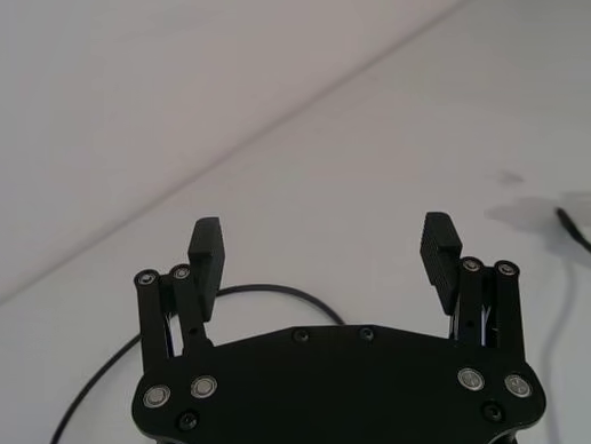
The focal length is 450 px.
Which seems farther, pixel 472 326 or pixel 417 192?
pixel 417 192

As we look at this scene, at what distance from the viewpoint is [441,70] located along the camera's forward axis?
1.922 ft

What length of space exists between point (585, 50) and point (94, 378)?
0.621 metres

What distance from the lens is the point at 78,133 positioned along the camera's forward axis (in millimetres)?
436

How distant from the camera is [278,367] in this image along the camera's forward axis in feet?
0.346

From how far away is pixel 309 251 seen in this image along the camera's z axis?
390 mm

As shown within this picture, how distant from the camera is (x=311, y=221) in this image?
42.0 cm

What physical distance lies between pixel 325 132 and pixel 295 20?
0.465ft

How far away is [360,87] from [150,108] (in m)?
0.290

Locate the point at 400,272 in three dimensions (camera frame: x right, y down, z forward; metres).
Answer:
(0.080, 0.038, 0.341)

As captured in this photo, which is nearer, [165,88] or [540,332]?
[540,332]

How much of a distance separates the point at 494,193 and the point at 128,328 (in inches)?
12.87

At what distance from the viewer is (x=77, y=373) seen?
0.358 m

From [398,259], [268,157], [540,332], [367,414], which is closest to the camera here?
[367,414]

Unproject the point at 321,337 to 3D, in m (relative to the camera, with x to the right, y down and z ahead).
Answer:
(0.007, 0.029, 0.113)

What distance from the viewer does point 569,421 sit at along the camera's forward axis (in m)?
0.232

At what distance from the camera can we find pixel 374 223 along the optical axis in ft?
1.290

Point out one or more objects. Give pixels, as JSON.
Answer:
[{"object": "cable", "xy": [265, 287]}]
